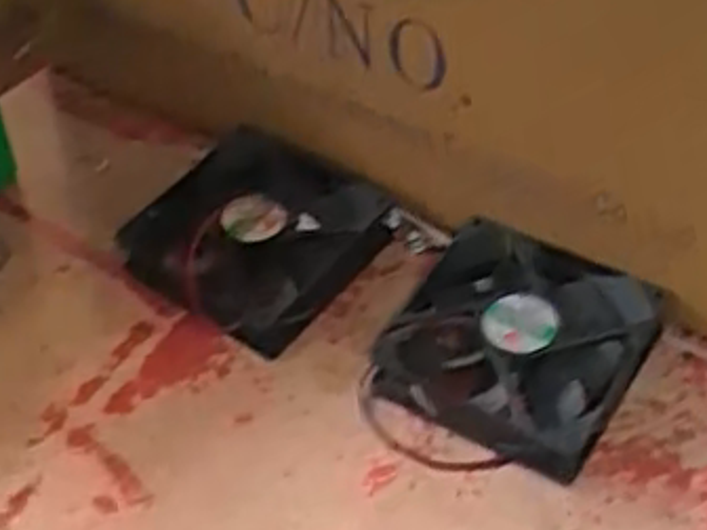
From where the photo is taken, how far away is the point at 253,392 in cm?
51.3

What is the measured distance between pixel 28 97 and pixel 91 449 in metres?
0.197

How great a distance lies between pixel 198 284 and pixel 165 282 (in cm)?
1.7

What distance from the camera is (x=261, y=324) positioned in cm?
51.6

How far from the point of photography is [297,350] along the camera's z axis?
0.529 metres

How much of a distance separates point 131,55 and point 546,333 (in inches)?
9.30

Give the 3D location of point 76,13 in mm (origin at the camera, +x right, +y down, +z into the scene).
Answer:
(-119, -109, 515)

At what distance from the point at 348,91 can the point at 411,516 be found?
189 mm

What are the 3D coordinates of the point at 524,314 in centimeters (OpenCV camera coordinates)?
(7.0, 2.0, 50.4)

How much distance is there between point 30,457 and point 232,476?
0.089 metres

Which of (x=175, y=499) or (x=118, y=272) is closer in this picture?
(x=175, y=499)

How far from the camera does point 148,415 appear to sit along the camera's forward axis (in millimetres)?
510

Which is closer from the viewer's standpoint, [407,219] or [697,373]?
[697,373]

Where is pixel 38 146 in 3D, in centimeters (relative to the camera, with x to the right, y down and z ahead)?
(-16.1, -6.1, 61.2)

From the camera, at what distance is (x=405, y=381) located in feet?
1.647

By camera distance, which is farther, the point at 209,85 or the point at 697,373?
the point at 209,85

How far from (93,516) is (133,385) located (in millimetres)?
61

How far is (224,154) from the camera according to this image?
58.9cm

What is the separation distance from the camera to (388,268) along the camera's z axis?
0.557 metres

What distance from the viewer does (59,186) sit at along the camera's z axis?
621mm

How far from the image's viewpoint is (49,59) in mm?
547
